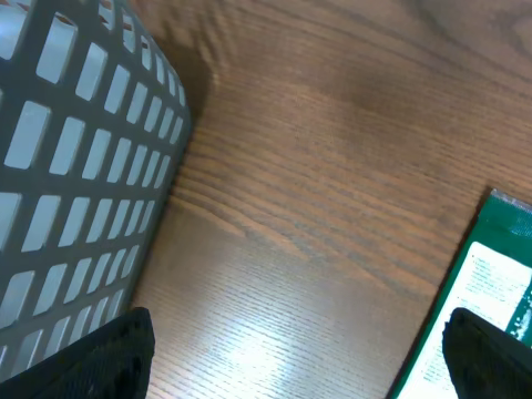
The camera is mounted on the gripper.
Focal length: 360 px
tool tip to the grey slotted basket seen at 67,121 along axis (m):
0.084
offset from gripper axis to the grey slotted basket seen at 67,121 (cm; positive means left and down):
+10.0, -3.4
